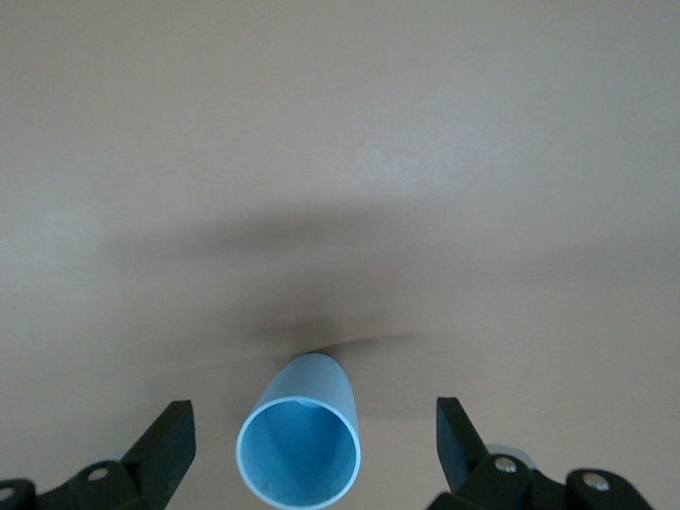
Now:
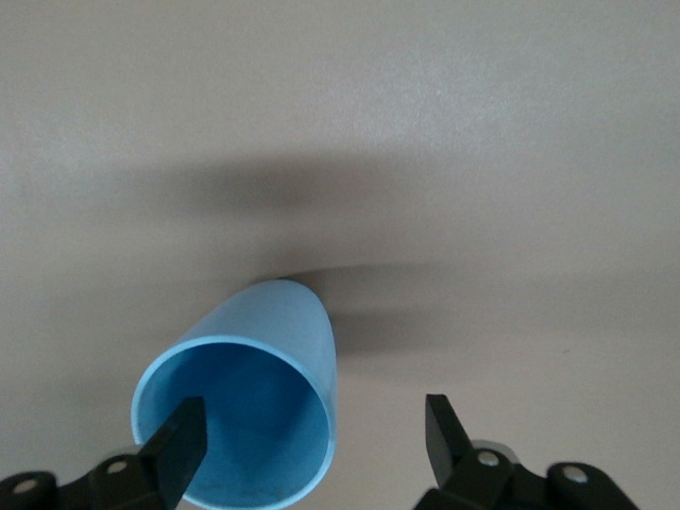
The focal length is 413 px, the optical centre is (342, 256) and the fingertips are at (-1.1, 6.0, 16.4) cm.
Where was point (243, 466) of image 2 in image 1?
[305, 480]
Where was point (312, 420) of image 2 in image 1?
[345, 447]
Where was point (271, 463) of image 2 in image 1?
[322, 476]
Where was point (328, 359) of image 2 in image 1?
[351, 406]
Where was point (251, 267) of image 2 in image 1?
[289, 345]
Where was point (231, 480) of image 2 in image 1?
[299, 488]
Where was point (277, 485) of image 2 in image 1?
[326, 490]
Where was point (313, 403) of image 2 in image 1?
[345, 436]
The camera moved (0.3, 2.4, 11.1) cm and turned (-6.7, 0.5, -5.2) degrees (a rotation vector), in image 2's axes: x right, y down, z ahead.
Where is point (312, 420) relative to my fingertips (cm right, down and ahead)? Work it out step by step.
In image 1: (345, 447)
Lens distortion: small
Without the rotation = (345, 447) rotated by (6.7, -0.5, 5.2) degrees = (327, 391)
Shift in y = 391 - 420 = -29 px
Pixels from centre = 391 - 256 = 135 px
Depth = (focal length · move down - pixels from centre · move ahead) / shift = (413 · 2.4 - 135 · 11.1) / (-29) = (991.2 - 1498.5) / (-29) = -507.3 / (-29) = 17.5 cm
Right of the camera = (x - centre x) · depth / focal length = (312 - 342) · 17.5 / 413 = -1.3 cm
Down from the camera = (y - centre y) · depth / focal length = (420 - 256) · 17.5 / 413 = 6.9 cm
From the fingertips = (right, down, depth) - fingertips = (-1.3, 6.9, 17.5) - (-1.1, 6.0, 16.4) = (-0.2, 0.9, 1.1) cm
Would the fingertips close on that exact spot? maybe
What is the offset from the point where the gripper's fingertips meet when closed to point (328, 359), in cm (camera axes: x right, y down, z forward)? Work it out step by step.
In image 1: (351, 406)
Lens distortion: small
Without the rotation = (351, 406) rotated by (6.7, -0.5, 5.2) degrees = (336, 353)
Shift in x = 336 - 328 = 8 px, too small to triangulate
Depth by eye ≈ 17.7 cm
Right of the camera = (x - centre x) · depth / focal length = (328 - 342) · 17.7 / 413 = -0.6 cm
Down from the camera = (y - centre y) · depth / focal length = (359 - 256) · 17.7 / 413 = 4.4 cm
From the fingertips = (right, down, depth) - fingertips = (-0.6, 4.4, 17.7) - (-1.1, 6.0, 16.4) = (0.5, -1.6, 1.3) cm
Would the fingertips close on that exact spot? maybe
